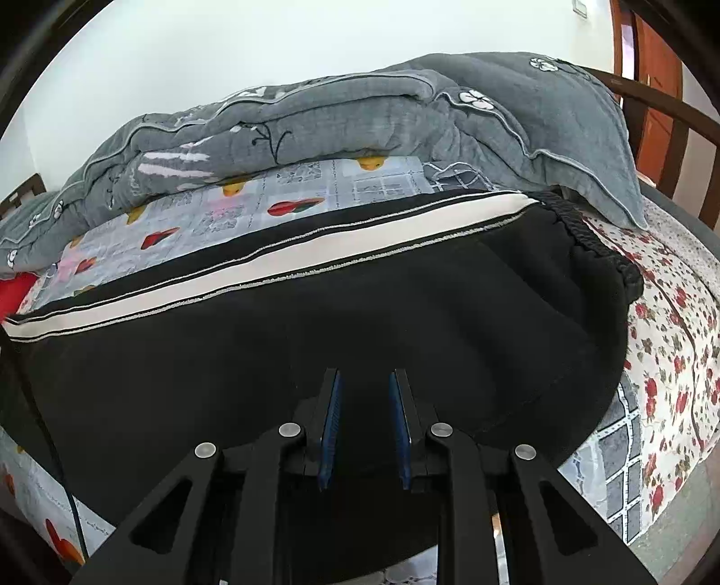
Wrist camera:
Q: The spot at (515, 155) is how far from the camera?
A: 35.6 cm
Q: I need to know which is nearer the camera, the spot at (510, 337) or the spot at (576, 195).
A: The spot at (510, 337)
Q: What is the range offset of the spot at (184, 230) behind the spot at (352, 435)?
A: 22.8 cm
